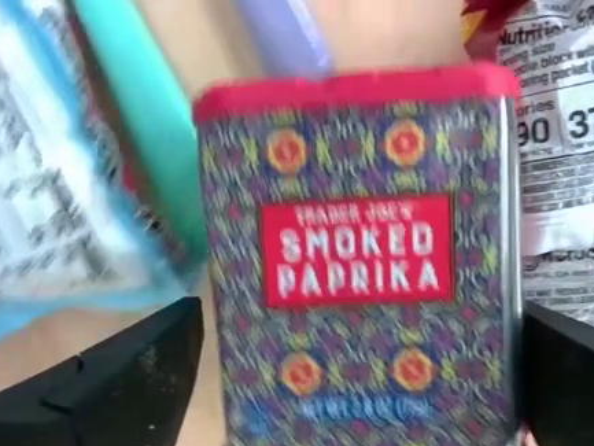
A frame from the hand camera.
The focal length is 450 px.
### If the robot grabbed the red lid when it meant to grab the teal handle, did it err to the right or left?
right

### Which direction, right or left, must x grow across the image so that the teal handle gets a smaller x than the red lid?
right

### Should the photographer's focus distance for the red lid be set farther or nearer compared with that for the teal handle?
nearer

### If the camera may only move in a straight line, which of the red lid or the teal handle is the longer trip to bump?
the teal handle

